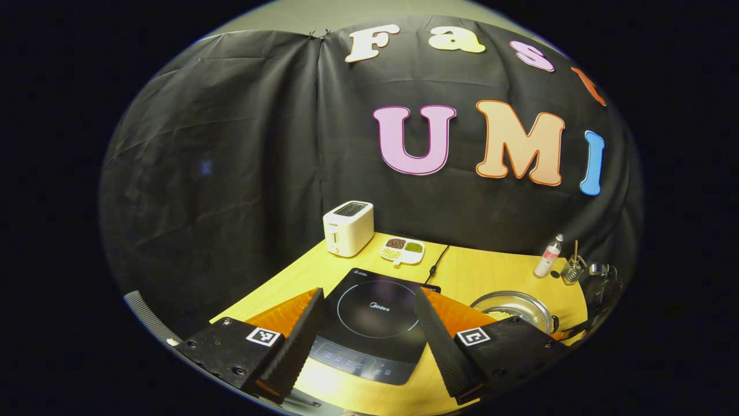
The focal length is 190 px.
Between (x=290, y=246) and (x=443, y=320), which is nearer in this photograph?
(x=443, y=320)

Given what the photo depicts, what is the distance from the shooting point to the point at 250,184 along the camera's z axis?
0.561m

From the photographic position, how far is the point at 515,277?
45.4cm

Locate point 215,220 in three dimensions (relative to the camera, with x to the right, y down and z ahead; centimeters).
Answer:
(-54.1, 3.0, 47.4)

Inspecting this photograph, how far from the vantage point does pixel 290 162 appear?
68.4cm

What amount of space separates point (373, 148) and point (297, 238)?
0.550m

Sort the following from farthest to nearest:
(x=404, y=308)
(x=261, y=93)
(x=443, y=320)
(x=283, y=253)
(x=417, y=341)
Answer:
(x=283, y=253), (x=261, y=93), (x=404, y=308), (x=417, y=341), (x=443, y=320)

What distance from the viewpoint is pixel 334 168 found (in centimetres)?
76.3

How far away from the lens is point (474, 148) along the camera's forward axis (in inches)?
19.74

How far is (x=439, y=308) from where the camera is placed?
10.7 centimetres

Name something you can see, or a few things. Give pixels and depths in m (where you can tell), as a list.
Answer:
- black cable (434, 267)
- cooktop (375, 323): 0.326 m
- white toaster (348, 227): 0.583 m
- pot (519, 300)

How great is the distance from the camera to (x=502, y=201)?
1.723 ft

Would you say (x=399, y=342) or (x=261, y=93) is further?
(x=261, y=93)

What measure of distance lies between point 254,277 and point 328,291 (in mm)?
393

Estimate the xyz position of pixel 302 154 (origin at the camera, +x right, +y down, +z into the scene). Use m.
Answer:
(-0.293, -0.282, 0.713)

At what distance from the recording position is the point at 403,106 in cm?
54.1

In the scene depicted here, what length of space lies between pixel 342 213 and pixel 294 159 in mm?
338

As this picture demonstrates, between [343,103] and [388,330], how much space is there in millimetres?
863
